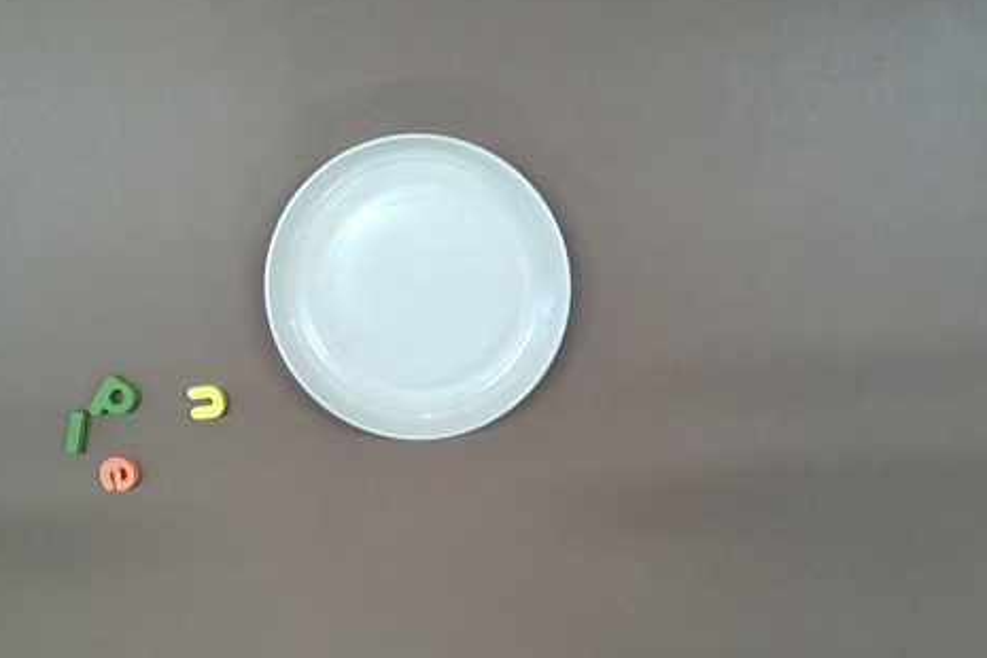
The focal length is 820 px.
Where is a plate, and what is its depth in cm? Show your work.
Position in the image: (419, 285)
Edge pixels: (418, 134), (418, 438)
Apparent span = 438 − 134 = 304 px
True span ≈ 19.8 cm
Distance = focal length × true span / apparent span = 820 × 19.8 / 304 = 53.4 cm
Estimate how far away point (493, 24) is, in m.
0.520
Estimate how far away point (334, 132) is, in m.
0.536
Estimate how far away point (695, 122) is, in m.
0.529
